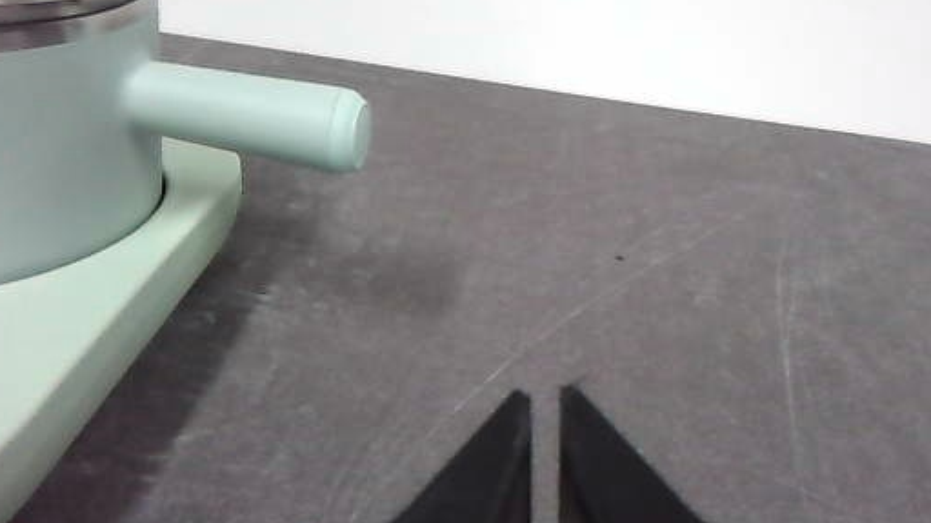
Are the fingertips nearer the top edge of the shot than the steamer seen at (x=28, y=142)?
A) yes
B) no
B) no

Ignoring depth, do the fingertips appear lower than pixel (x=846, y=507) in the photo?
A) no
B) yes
A) no

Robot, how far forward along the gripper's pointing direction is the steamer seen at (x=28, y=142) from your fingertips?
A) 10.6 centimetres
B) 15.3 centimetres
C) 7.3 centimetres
B) 15.3 centimetres

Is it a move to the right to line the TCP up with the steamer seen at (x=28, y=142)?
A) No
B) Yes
A) No

